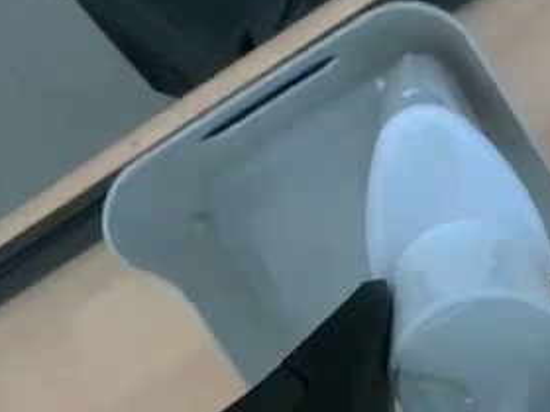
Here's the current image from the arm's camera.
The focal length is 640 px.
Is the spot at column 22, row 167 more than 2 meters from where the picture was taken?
no
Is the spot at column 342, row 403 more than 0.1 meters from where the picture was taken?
no
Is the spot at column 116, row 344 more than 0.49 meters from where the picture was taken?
no
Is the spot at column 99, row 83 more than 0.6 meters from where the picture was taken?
yes
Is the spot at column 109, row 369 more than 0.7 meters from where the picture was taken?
no
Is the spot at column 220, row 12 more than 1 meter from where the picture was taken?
no
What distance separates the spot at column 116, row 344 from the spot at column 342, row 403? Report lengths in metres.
0.264 meters
